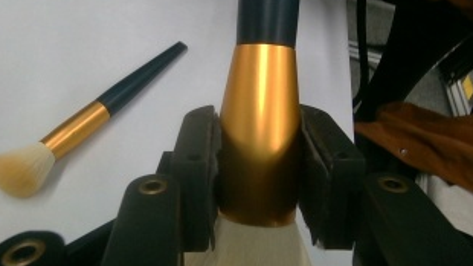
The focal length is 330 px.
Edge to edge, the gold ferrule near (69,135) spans 0.6 inches.
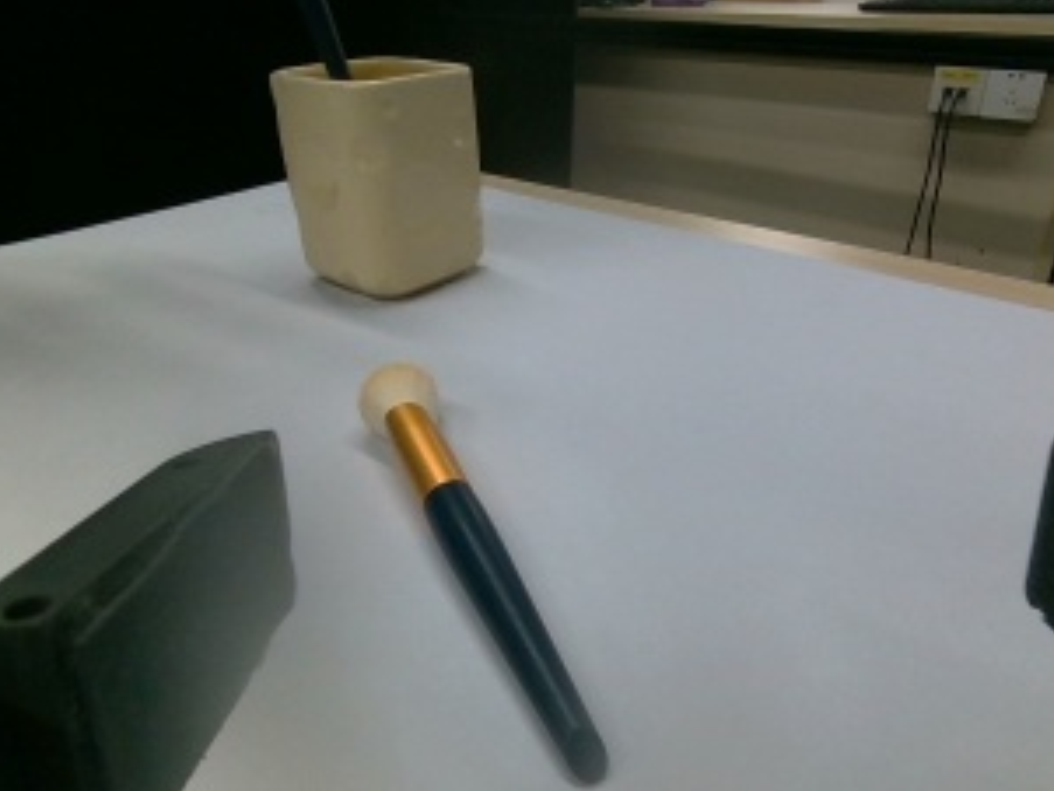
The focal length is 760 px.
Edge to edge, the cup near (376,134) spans 3.7 inches.
